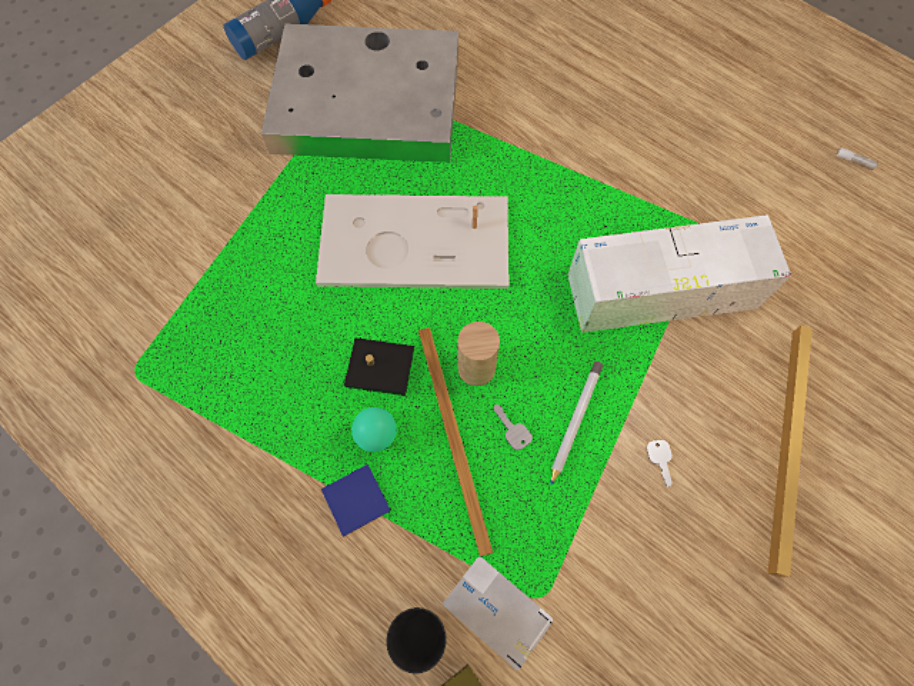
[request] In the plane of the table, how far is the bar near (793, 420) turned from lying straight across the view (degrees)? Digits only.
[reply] 74
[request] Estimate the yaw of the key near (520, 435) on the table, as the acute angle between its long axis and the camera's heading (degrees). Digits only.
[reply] 34
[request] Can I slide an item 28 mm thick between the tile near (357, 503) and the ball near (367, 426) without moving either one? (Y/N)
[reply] N.
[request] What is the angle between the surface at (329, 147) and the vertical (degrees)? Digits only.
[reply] 0
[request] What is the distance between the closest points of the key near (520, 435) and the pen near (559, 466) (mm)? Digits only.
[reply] 28
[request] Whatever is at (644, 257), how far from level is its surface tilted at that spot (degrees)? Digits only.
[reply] 0
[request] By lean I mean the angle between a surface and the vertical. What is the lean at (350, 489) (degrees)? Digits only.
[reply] 90
